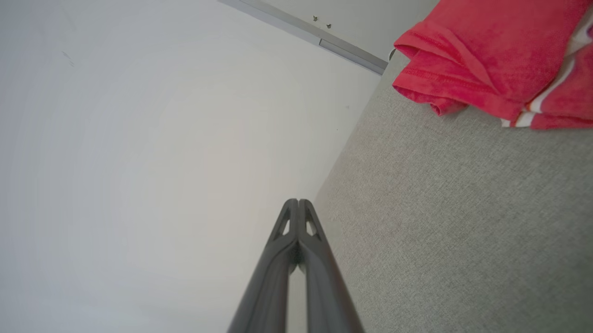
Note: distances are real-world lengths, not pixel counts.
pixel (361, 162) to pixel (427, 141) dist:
11.5 centimetres
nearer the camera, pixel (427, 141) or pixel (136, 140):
Pixel (427, 141)
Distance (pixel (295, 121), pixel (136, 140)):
35.7 centimetres
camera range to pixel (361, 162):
31.9 centimetres
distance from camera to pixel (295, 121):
51.9 centimetres
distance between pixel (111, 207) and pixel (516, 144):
72.6 centimetres
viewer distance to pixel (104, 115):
47.3 centimetres
